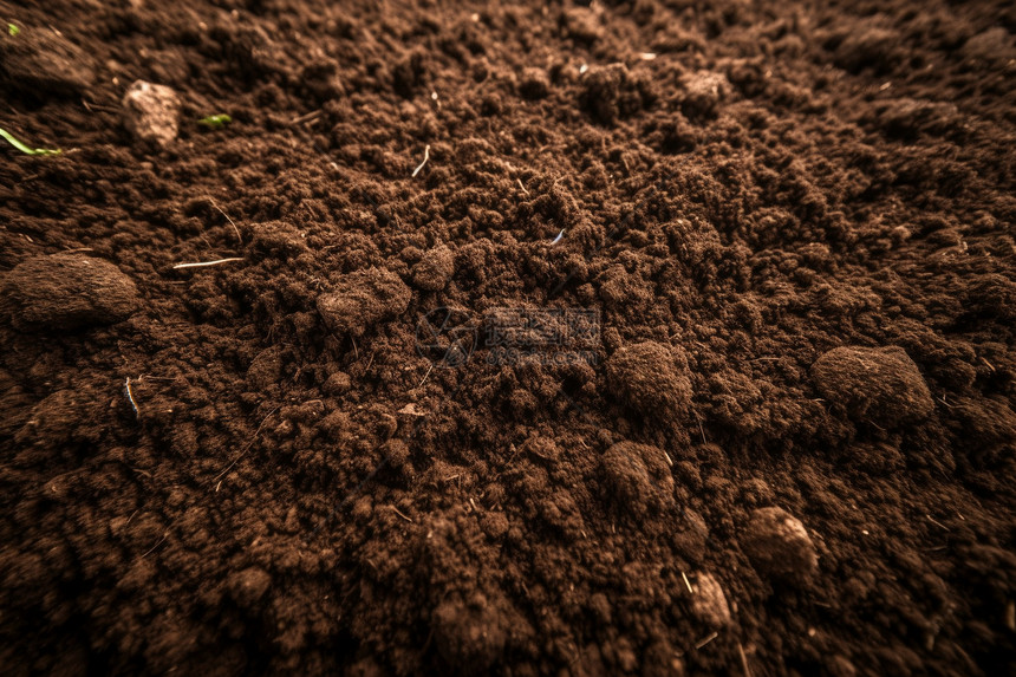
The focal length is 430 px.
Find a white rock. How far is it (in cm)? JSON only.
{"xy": [151, 114], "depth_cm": 20.5}
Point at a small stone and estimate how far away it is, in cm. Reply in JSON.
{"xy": [873, 384], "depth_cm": 17.4}
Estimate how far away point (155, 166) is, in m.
0.20
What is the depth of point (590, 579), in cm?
15.5
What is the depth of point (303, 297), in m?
0.18
